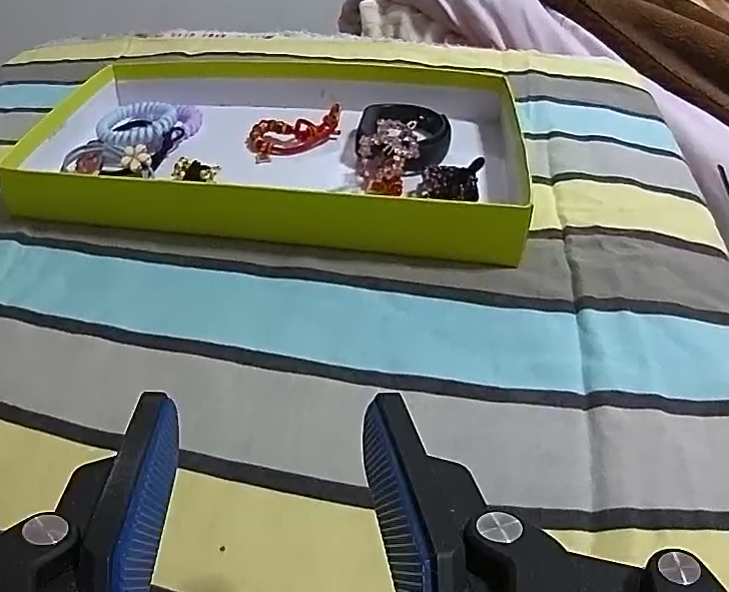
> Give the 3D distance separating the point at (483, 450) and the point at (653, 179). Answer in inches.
around 8.7 in
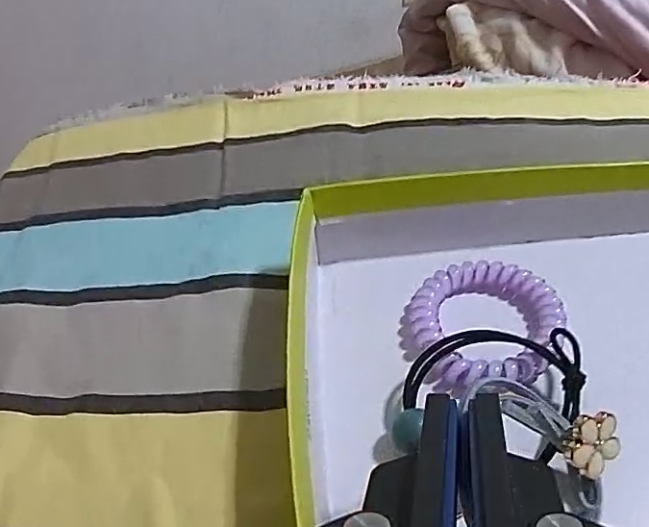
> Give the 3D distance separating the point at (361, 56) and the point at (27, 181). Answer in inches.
around 45.4 in
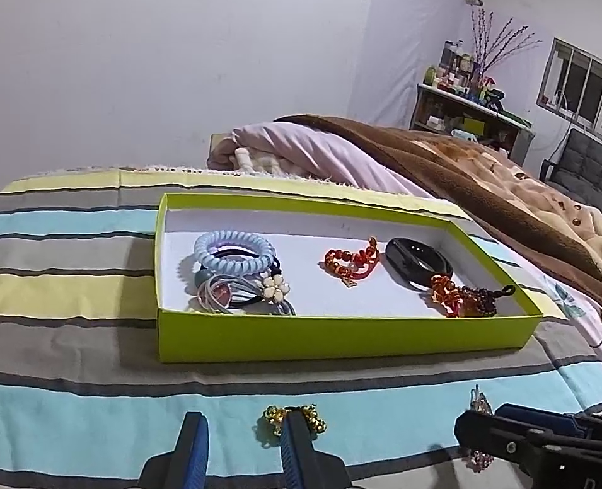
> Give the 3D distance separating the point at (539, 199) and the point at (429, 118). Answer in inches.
around 61.9 in
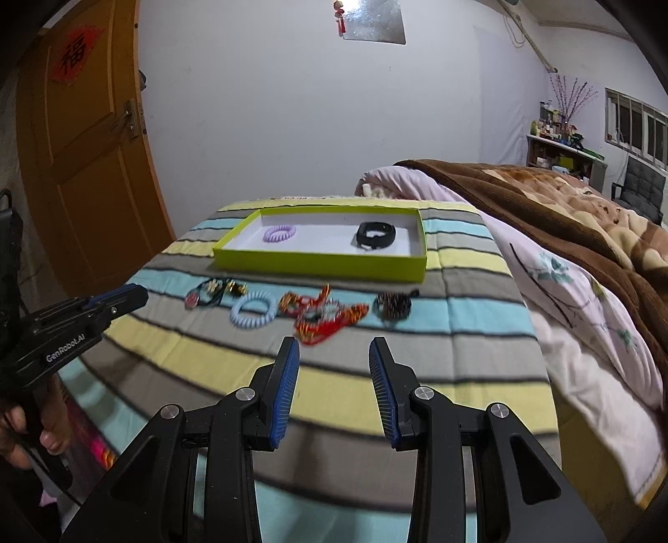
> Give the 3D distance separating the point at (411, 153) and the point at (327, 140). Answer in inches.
around 21.6 in
